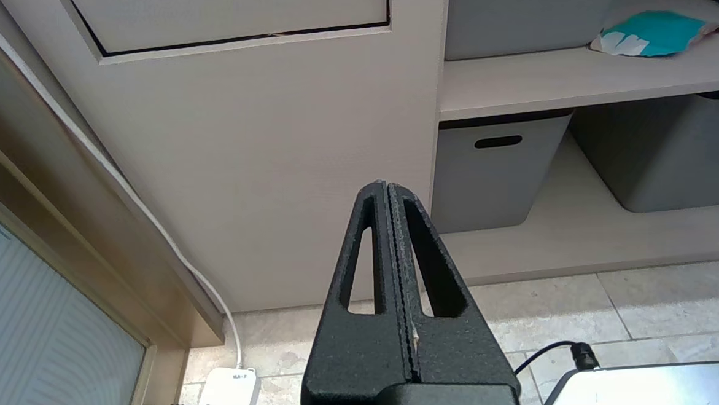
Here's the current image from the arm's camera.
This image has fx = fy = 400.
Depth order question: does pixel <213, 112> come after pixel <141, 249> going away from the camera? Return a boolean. False
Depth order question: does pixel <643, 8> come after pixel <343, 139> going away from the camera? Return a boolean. True
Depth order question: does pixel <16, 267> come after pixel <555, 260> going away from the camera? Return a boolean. False
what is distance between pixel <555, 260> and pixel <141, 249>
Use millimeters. 770 mm.
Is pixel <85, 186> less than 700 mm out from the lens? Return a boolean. True
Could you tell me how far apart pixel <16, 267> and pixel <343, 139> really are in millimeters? 410 mm.
